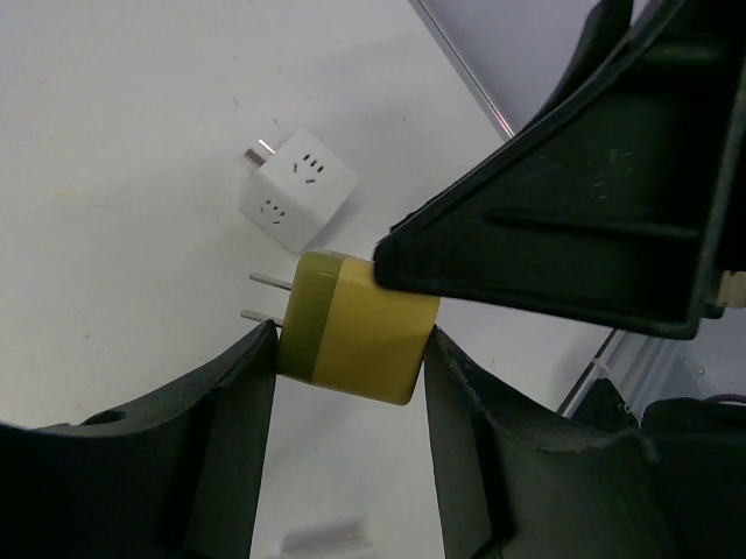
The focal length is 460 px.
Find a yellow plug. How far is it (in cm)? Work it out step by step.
Position in the image: (353, 337)
Edge pixels: (317, 384), (355, 258)
Apparent span = √((355 − 317)² + (384 − 258)²) = 132 px
Physical span ≈ 4.2 cm
Distance from the camera = focal length × physical span ÷ apparent span = 460 × 4.2 ÷ 132 = 14.6 cm
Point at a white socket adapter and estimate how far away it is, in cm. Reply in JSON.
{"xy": [301, 185], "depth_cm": 31.6}
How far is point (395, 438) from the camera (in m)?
0.357
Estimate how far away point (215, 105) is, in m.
0.371
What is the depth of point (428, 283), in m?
0.126
